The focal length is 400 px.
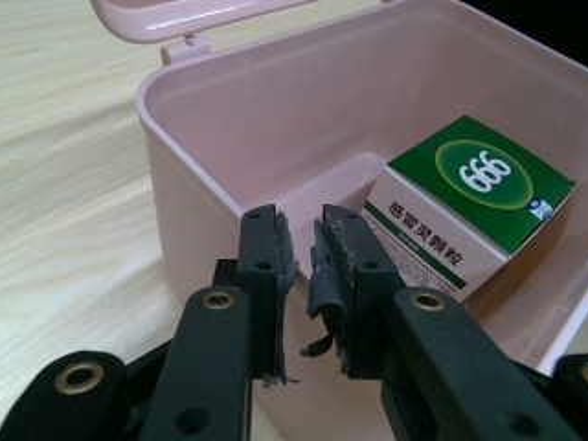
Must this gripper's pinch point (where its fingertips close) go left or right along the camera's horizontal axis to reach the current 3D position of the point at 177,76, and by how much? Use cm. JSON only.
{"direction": "left", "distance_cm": 4.9}

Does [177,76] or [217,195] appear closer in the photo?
[217,195]

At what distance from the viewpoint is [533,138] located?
0.248 metres

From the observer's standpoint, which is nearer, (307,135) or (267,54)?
(267,54)

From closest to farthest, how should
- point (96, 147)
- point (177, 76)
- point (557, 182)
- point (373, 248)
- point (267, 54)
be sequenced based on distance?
point (373, 248), point (177, 76), point (267, 54), point (557, 182), point (96, 147)

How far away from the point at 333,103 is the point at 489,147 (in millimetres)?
95

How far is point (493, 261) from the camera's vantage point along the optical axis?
0.639 feet

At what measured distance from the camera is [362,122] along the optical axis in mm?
295

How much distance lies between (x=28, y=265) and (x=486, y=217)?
0.827 ft

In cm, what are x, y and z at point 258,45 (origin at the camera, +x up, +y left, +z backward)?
(8.0, 1.7, -18.0)

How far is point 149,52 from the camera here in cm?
37.8

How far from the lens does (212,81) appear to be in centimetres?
17.4

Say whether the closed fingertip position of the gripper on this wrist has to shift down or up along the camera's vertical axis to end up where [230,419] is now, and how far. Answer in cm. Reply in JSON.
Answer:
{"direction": "down", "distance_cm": 1.7}

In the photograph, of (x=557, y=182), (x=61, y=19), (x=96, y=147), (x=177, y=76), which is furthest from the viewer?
(x=61, y=19)

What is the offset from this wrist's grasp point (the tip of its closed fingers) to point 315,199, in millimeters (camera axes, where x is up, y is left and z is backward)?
(23, -13, -179)

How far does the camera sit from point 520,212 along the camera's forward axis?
0.208 meters

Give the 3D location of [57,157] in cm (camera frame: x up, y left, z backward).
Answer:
(4.6, 17.1, -27.6)

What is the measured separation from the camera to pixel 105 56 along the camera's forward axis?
0.361m

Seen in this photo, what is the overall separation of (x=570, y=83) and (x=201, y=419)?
258 millimetres

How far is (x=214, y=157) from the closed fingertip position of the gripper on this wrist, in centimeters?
11.2

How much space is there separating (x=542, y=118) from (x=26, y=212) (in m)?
0.320

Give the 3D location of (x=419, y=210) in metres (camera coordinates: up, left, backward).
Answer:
(0.005, -0.065, -0.213)

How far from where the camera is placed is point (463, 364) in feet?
0.191

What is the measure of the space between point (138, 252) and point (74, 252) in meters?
0.038

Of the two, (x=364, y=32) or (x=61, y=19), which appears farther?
(x=61, y=19)

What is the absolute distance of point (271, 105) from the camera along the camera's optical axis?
0.214m

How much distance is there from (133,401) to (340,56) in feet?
0.696
